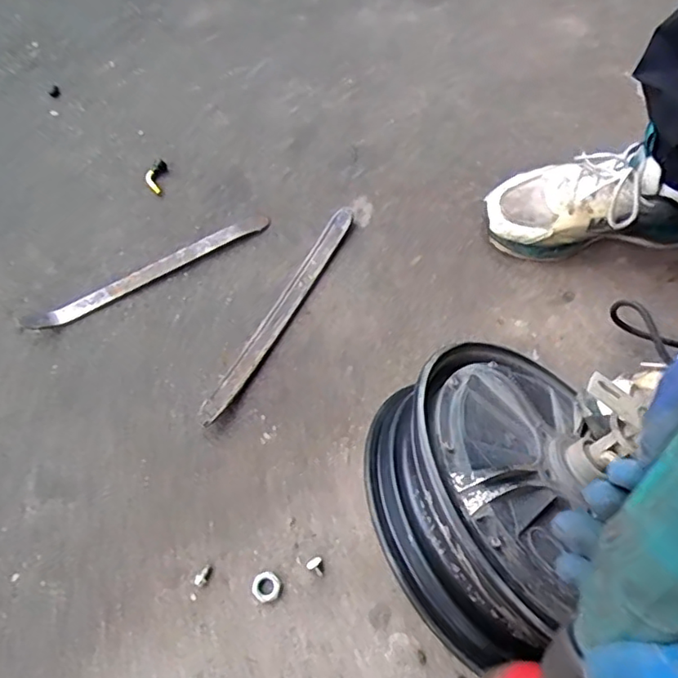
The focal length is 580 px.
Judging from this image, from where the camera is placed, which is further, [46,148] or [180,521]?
[46,148]

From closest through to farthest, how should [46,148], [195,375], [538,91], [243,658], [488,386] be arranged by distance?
[488,386]
[243,658]
[195,375]
[46,148]
[538,91]

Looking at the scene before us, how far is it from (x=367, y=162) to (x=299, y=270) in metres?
0.167

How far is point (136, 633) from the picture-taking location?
495mm

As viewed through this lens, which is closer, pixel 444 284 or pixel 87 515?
pixel 87 515

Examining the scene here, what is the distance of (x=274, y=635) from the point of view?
1.652ft

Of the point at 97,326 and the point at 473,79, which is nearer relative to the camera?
the point at 97,326

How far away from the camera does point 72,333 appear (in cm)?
59.3

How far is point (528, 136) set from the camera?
71.3cm

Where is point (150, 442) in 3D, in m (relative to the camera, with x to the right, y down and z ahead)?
(-0.181, 0.099, 0.558)

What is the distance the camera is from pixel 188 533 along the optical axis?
0.530m

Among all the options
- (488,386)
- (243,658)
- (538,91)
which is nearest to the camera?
(488,386)

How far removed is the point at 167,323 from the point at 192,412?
100mm

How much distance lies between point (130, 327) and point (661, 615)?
0.518 m

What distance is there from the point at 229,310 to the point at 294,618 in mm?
307

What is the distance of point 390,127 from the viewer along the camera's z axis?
710mm

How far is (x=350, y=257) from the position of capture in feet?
2.123

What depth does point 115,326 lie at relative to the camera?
60.0cm

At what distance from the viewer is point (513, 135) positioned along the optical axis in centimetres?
71.2

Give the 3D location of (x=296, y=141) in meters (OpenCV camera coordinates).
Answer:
(-0.051, -0.238, 0.701)

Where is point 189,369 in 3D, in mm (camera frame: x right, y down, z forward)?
(-151, 31, 589)

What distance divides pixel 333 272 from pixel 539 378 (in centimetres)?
24.8

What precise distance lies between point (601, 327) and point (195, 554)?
0.471 metres
